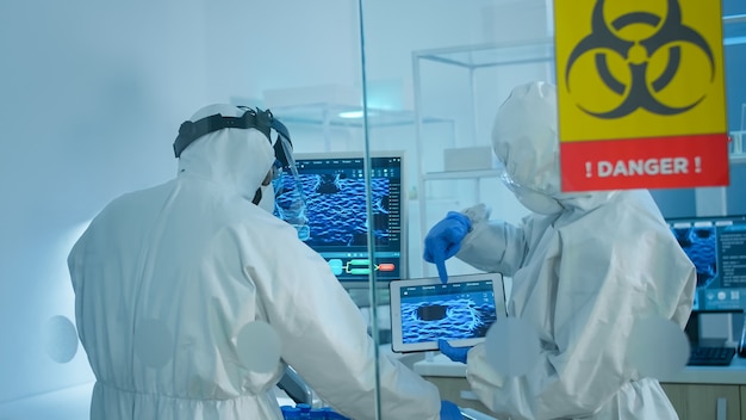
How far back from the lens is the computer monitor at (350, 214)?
About 384.1 centimeters from the camera.
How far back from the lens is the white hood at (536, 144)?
About 274.7 centimeters from the camera.
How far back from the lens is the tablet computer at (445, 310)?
About 305.7 centimeters from the camera.
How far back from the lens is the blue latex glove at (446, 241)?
About 306.9 centimeters from the camera.
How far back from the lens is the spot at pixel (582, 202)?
About 267.0 centimeters from the camera.
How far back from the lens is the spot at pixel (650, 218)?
About 264.9 centimeters from the camera.
